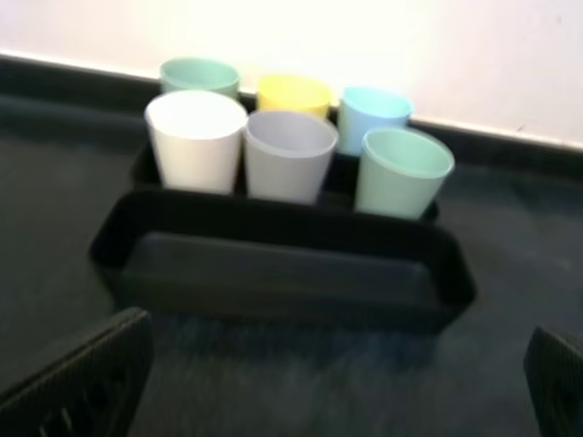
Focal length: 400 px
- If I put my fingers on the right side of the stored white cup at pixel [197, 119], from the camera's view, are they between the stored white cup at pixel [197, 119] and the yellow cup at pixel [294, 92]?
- yes
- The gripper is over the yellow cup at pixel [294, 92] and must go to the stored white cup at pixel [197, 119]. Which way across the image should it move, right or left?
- left
